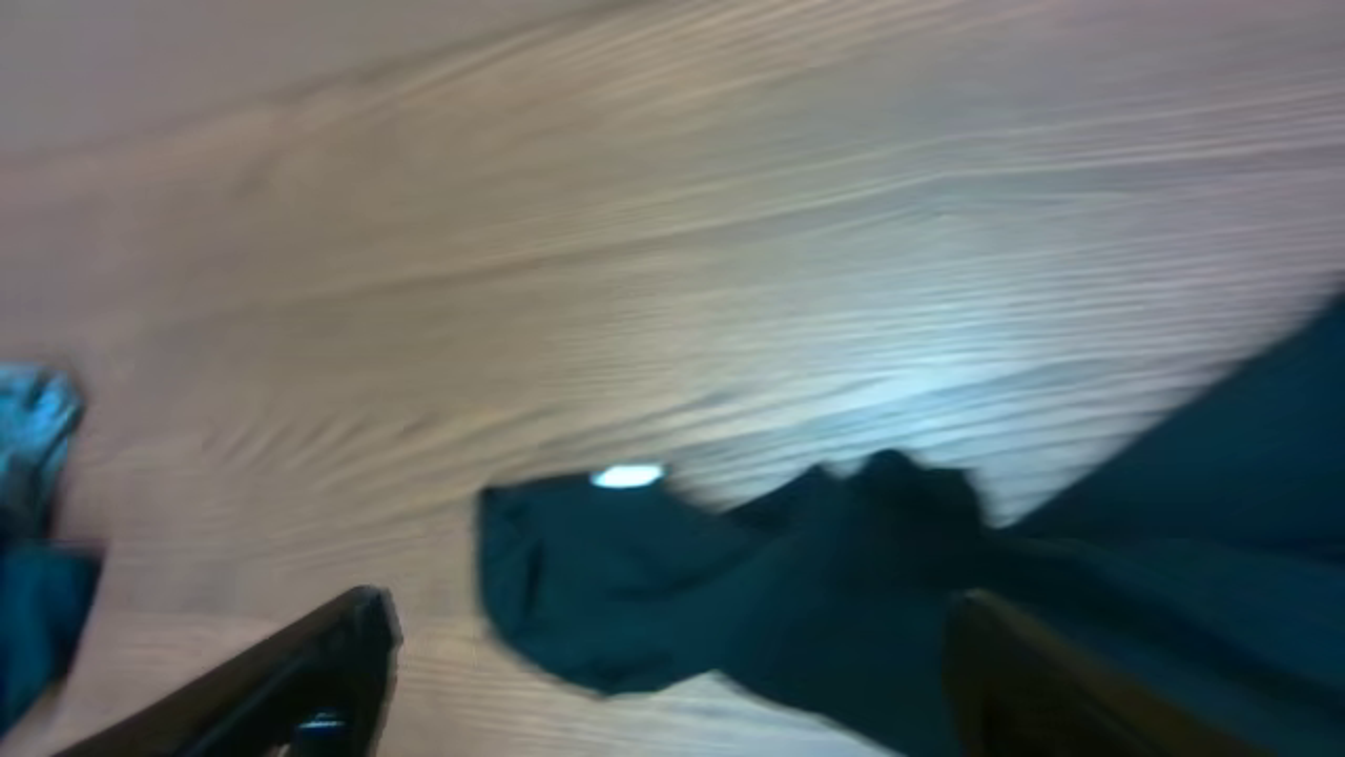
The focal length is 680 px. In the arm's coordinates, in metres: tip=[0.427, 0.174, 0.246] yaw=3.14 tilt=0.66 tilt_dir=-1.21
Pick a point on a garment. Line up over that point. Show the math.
Garment: at (1173, 564)
Spot straight below the gripper: (802, 542)
Gap right in the picture ≈ 0.142 m
Gap up in the picture ≈ -0.006 m
Picture right, in the arm's axes = (cos(yaw), sin(yaw)) = (cos(3.14), sin(3.14)) = (-1.000, 0.002)
Picture up, in the arm's axes = (-sin(yaw), cos(yaw)) = (-0.002, -1.000)
Move = gap right * picture right + gap up * picture up = 0.142 * (-1.000, 0.002) + (-0.006) * (-0.002, -1.000) = (-0.142, 0.006) m
New position = tip + move = (0.427, 0.174) + (-0.142, 0.006) = (0.285, 0.180) m
Distance to move = sqrt((-0.142)^2 + 0.006^2) = 0.142 m
Already lined up (within 0.02 m)? 0.142 >= 0.02, so no
